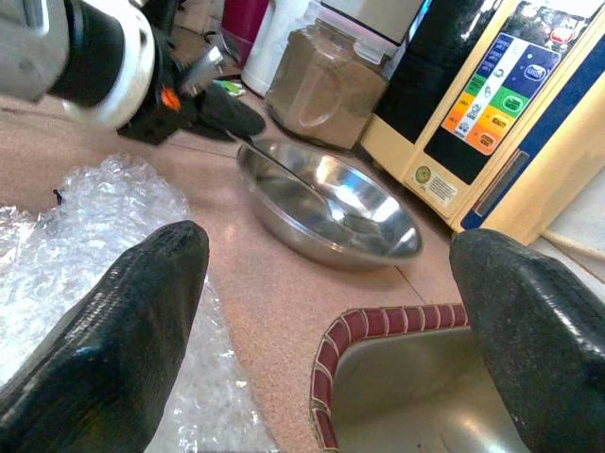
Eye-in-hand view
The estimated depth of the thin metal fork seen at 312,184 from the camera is 14 in.
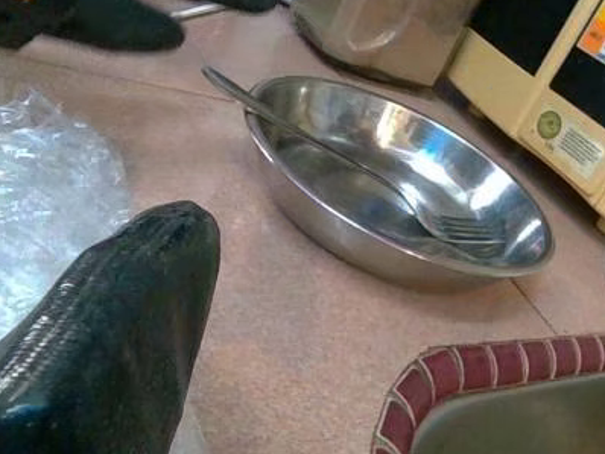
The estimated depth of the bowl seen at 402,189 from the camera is 13 in.
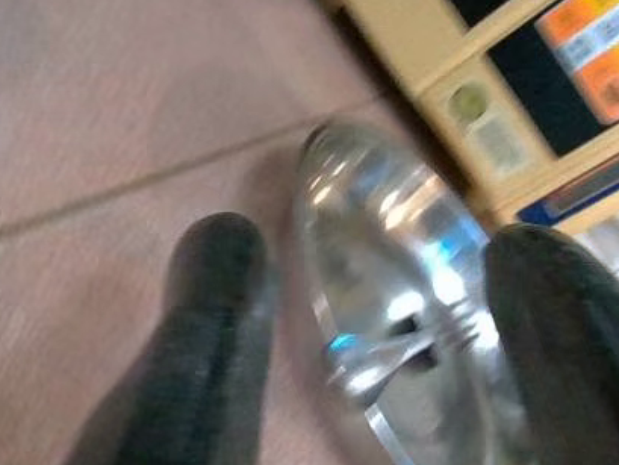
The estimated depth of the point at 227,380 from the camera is 3 in.
